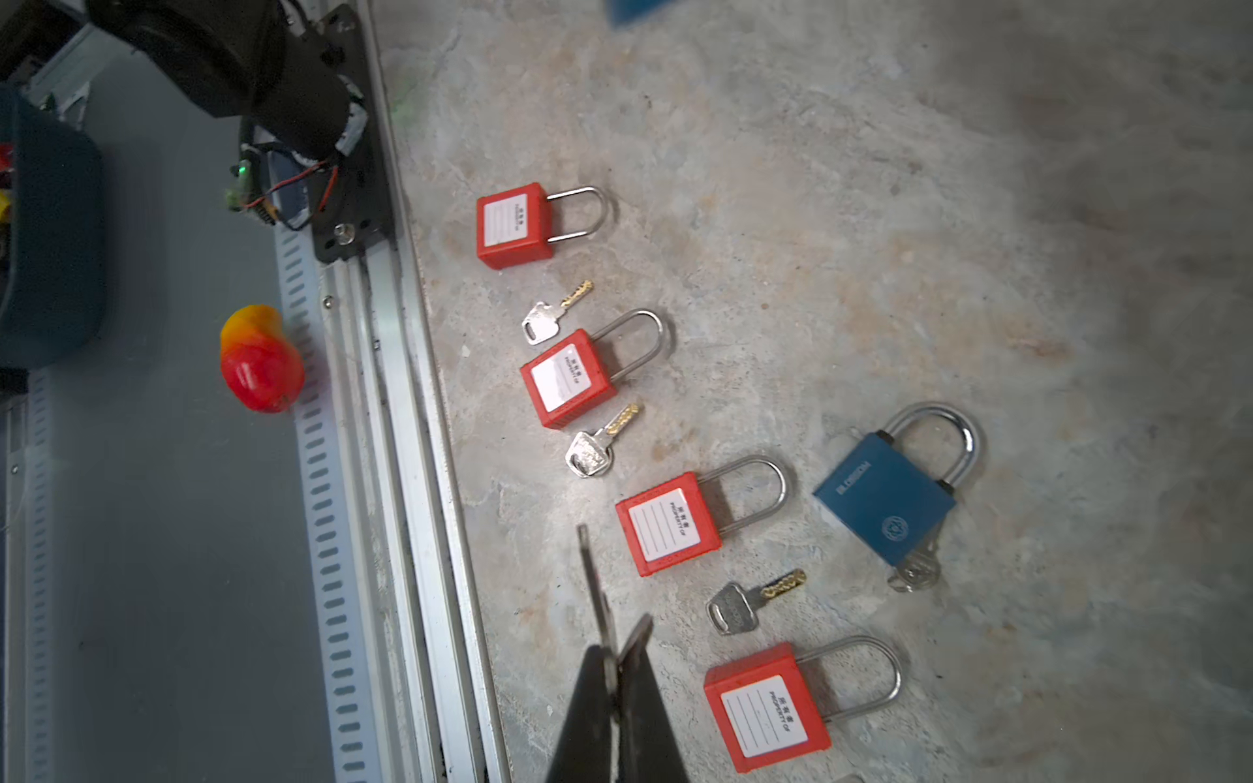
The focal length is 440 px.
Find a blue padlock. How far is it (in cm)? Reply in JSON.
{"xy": [885, 498], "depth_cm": 20.0}
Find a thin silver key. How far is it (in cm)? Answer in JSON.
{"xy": [589, 458], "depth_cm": 26.3}
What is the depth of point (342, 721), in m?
0.301
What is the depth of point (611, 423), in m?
0.258
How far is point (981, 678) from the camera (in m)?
0.195
